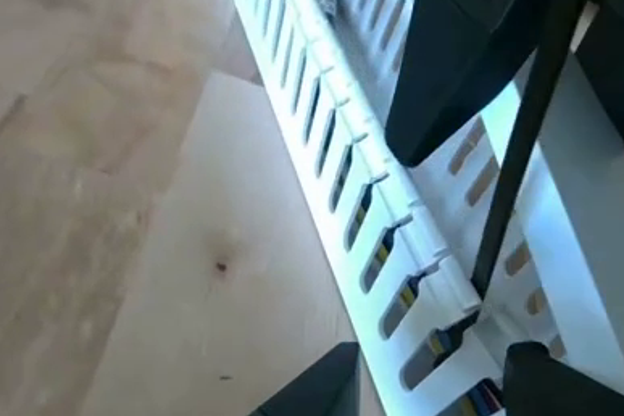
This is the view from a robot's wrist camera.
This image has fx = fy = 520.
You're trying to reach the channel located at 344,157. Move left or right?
My answer: left.
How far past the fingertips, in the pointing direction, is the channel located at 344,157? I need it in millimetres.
32 mm forward.
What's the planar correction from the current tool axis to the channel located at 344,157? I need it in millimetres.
It's 18 mm left and 38 mm up.
